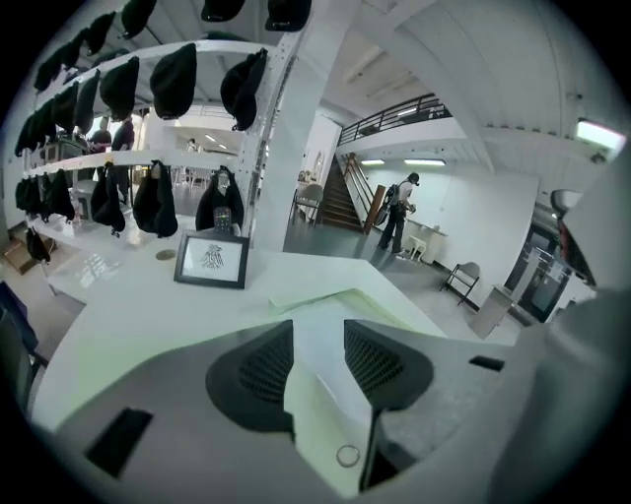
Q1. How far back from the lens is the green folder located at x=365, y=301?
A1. Around 32.2 centimeters

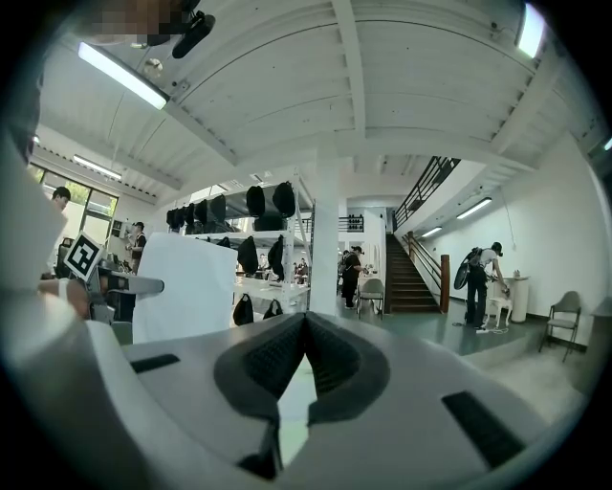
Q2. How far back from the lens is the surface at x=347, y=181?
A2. Around 625.5 centimeters

